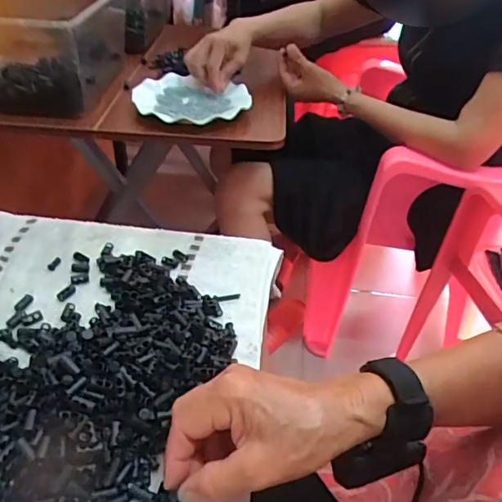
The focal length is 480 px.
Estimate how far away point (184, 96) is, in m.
0.78
